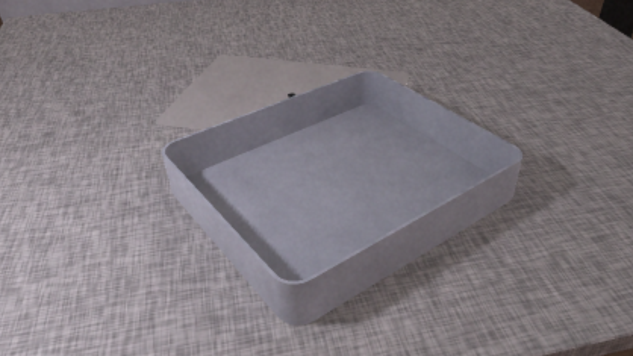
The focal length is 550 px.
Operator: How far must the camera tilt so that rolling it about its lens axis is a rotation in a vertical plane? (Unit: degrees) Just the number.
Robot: 37
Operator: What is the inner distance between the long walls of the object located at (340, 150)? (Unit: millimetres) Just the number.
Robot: 305
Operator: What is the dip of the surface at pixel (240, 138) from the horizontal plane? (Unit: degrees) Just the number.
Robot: 90
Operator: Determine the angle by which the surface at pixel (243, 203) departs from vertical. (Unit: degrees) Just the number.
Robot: 90
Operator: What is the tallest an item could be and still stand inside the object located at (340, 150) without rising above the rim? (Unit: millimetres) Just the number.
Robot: 59
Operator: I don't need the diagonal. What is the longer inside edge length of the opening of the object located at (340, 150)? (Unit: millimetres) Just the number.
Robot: 356
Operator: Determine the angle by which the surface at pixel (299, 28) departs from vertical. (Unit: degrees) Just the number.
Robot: 90
